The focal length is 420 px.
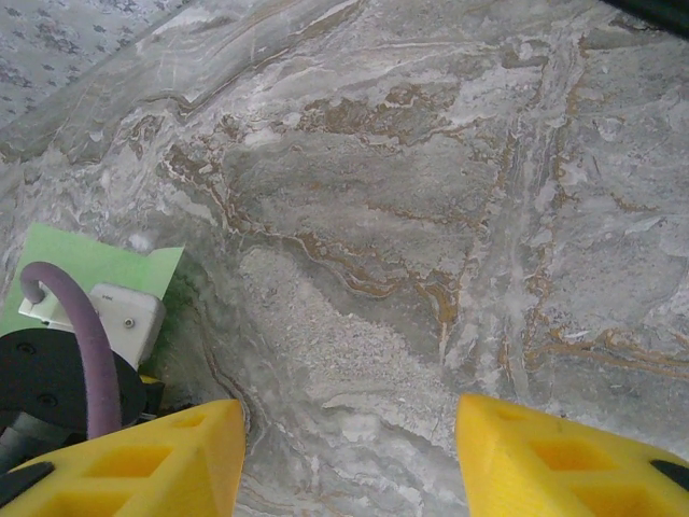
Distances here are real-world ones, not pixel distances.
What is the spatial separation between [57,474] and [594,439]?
84mm

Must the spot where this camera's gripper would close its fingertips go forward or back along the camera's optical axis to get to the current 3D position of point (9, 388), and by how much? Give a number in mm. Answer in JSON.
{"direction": "forward", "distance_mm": 44}

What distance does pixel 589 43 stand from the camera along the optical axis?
0.731 feet

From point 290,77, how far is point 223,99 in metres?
0.07

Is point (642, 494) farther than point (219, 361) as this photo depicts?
No

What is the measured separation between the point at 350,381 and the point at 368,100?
0.613 feet

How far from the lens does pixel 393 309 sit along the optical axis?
245 mm

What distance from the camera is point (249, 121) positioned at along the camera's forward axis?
34.8 cm

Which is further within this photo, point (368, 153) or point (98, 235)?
point (98, 235)

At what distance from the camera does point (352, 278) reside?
10.39 inches

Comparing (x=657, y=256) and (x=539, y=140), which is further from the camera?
(x=539, y=140)

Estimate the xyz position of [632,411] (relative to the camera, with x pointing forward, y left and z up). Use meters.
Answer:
(0.178, -0.123, -0.066)

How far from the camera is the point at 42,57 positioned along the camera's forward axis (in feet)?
1.76

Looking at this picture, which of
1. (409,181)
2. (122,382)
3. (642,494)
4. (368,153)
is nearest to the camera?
(642,494)

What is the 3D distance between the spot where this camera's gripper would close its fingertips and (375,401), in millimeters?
152

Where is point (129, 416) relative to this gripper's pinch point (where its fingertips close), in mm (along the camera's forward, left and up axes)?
(70, 85, -26)

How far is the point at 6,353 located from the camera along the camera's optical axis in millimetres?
148

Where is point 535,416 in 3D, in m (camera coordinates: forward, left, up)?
(0.078, -0.035, -0.029)

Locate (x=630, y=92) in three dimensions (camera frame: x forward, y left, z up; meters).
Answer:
(0.207, -0.142, 0.083)

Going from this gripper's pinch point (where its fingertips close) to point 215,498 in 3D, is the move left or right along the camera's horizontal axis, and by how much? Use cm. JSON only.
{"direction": "left", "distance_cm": 2.5}

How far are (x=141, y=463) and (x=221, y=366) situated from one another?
241 millimetres

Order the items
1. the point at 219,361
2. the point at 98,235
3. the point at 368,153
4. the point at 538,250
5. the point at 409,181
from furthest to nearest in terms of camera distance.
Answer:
the point at 98,235
the point at 219,361
the point at 368,153
the point at 409,181
the point at 538,250

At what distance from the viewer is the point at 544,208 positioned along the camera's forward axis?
0.22 meters

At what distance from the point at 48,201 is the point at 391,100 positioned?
0.45 m

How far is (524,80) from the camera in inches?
9.31

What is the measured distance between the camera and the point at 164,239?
1.215 feet

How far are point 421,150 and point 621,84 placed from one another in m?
0.11
